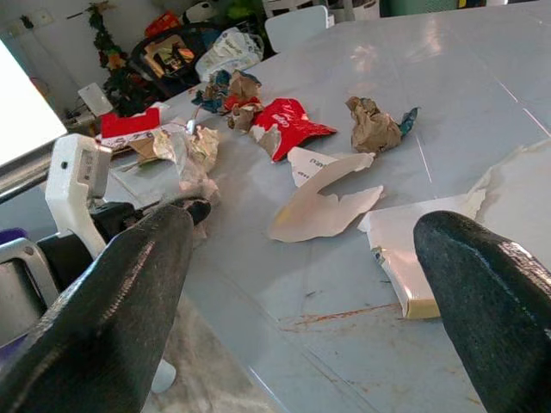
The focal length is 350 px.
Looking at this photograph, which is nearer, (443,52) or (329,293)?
(329,293)

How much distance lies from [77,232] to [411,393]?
0.763 ft

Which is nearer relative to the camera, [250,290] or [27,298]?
[27,298]

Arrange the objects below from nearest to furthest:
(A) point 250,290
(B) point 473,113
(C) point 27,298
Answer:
(C) point 27,298 → (A) point 250,290 → (B) point 473,113

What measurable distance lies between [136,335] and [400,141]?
13.50 inches

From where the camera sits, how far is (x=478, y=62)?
481 mm

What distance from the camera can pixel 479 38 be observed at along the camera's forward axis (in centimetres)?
55.9

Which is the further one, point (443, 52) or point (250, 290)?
point (443, 52)

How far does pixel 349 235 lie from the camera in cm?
27.2

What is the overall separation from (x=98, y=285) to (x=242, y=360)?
181 millimetres

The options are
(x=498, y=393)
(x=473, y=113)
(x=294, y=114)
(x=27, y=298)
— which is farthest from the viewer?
(x=294, y=114)

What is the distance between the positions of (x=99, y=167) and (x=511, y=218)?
287mm

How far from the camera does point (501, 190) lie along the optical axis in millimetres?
245

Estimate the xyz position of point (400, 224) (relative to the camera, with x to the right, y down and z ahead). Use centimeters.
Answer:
(9.3, 1.8, 25.8)

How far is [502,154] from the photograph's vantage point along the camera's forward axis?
30.2cm

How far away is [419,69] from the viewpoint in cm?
52.1

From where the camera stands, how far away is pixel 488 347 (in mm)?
70

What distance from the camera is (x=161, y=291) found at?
0.077m

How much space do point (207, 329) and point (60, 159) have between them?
6.36 inches

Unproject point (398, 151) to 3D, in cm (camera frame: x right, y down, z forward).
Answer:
(12.5, -4.9, 35.3)

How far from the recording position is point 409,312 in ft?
0.630

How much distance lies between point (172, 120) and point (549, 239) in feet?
1.841

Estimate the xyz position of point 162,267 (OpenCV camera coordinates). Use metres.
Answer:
(-0.025, 0.015, 0.078)
